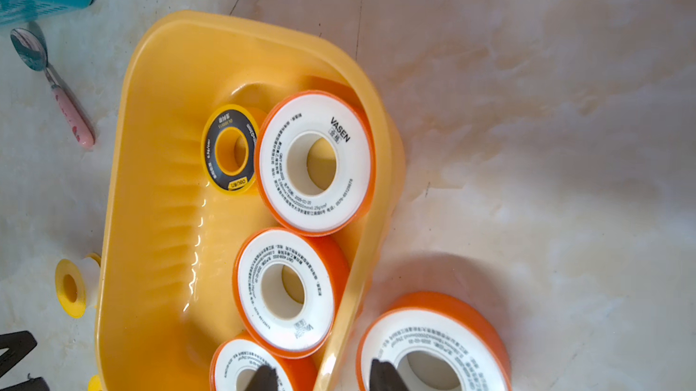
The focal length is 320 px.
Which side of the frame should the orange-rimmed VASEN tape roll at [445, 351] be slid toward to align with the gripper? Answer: left
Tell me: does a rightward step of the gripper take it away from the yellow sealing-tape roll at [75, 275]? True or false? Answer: True.
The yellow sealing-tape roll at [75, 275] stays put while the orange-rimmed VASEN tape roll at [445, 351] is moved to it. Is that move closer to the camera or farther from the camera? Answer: farther
